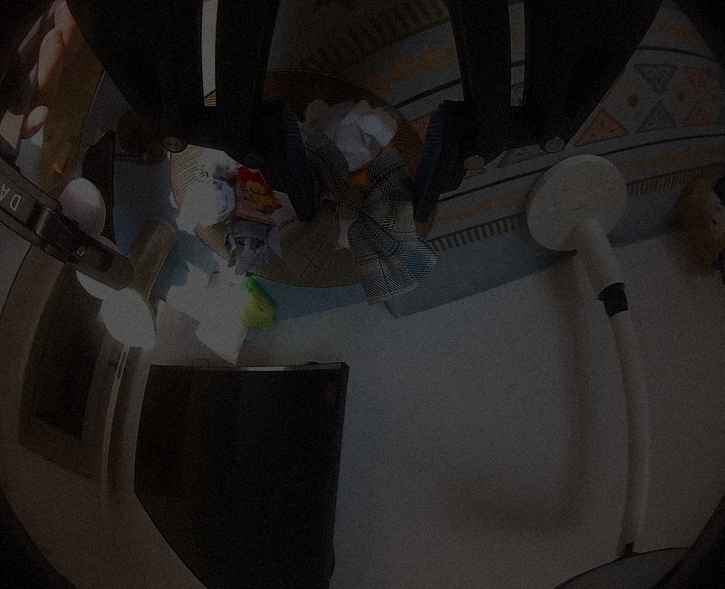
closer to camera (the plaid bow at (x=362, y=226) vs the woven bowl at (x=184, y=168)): the plaid bow
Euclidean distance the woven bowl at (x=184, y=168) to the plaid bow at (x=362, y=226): 224 mm
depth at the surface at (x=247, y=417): 394 mm
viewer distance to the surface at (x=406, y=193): 110 mm
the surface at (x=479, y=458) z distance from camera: 284 mm
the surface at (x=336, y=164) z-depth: 109 mm
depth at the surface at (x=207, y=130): 63 mm
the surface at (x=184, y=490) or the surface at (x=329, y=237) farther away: the surface at (x=184, y=490)
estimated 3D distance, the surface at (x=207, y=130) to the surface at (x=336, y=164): 58 mm
